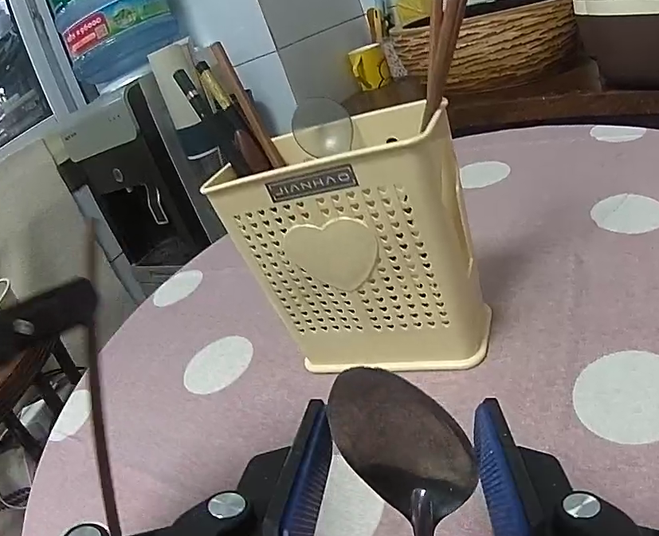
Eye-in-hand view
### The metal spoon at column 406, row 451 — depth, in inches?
4.5 in

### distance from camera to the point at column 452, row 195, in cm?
25.8 cm

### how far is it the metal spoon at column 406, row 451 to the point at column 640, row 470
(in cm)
16.0 cm

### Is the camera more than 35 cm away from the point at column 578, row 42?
Yes

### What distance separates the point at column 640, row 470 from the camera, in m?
0.189 m

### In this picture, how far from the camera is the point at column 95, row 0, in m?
0.820 m

